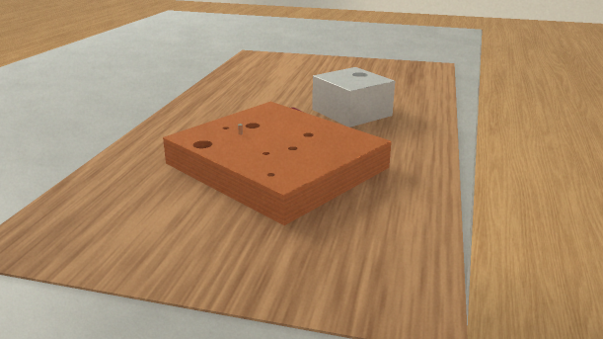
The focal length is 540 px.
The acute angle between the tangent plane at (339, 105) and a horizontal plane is 90 deg.
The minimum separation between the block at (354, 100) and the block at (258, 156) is 55 mm.
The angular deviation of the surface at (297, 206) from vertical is 0 deg.
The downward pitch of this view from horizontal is 26 deg.
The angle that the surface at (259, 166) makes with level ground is 0 deg.
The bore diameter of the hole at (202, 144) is 19 mm.
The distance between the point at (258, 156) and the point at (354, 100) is 176 mm.
